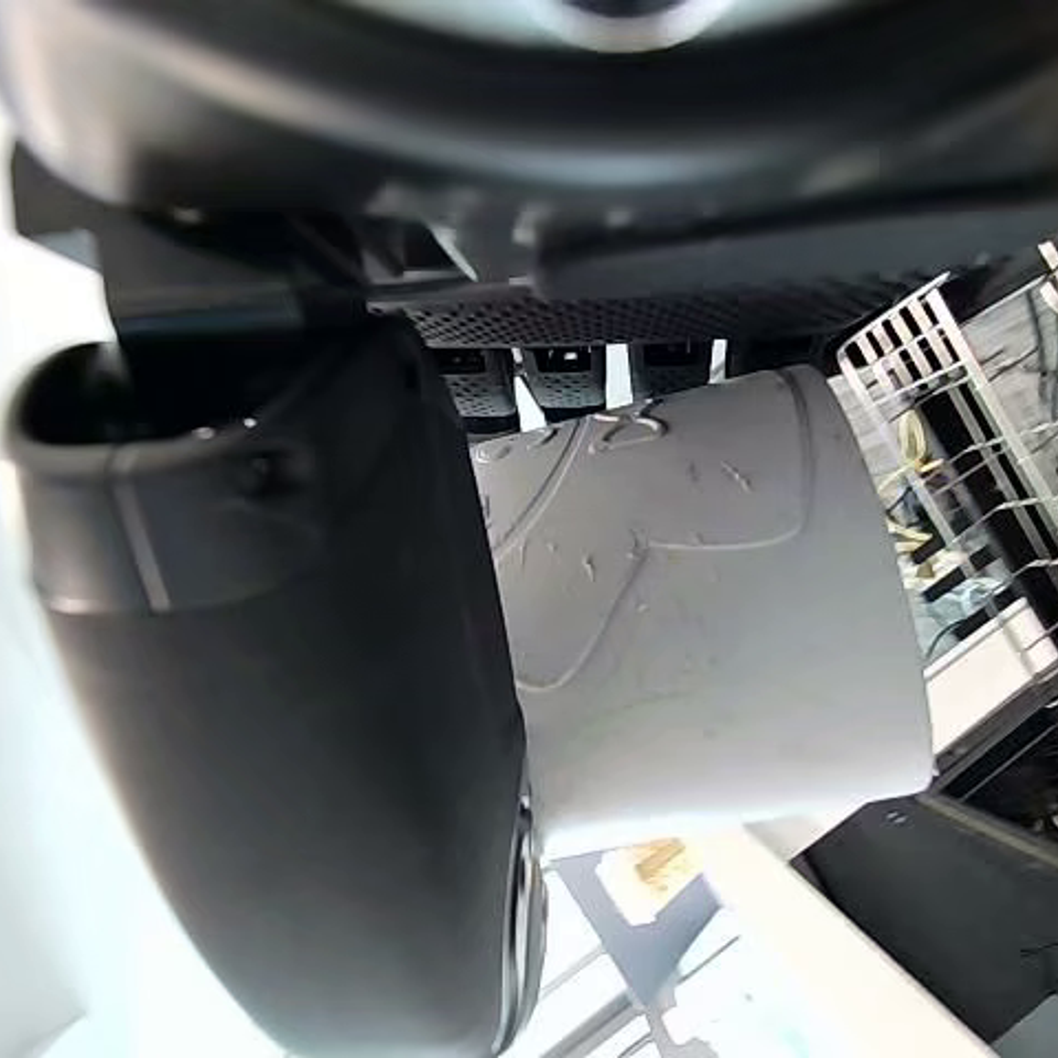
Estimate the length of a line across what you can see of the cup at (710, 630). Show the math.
Physical span ~ 5.8 cm
Endpoints: (669, 397), (744, 821)
Span in the image = sqrt((744 - 669)**2 + (821 - 397)**2) = 431 px
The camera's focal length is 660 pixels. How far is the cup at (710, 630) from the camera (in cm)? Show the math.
Depth = focal length * physical span / span in the image = 660 * 5.8 / 431 = 8.9 cm
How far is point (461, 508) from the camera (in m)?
0.060
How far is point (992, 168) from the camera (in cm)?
4.4
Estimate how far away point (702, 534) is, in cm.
8.5
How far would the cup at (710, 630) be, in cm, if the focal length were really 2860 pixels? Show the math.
Depth = focal length * physical span / span in the image = 2860 * 5.8 / 431 = 38.5 cm
